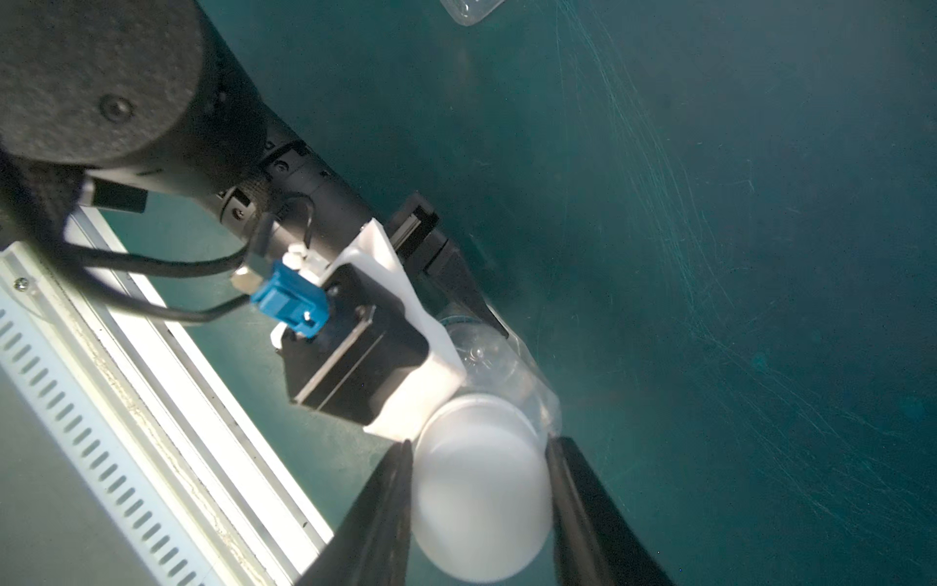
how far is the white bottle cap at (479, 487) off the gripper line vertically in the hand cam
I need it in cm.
0.2 centimetres down
